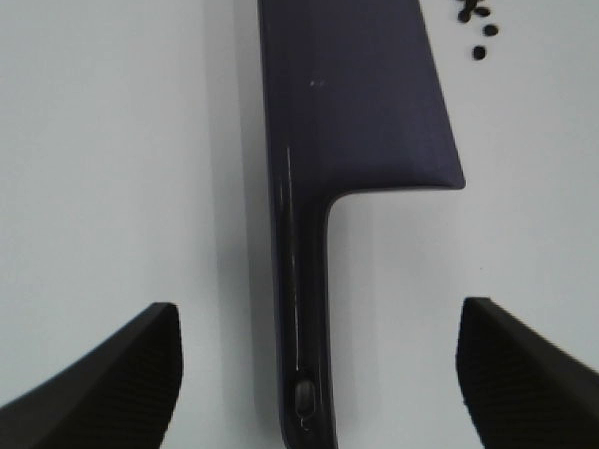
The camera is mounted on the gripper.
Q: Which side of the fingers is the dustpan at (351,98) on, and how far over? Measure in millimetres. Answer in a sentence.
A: The lateral offset of the dustpan at (351,98) from the gripper fingertips is 24 millimetres right.
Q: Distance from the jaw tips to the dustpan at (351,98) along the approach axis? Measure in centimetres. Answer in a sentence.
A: For the fingertips to be even with the dustpan at (351,98), the arm must advance 21.4 centimetres.
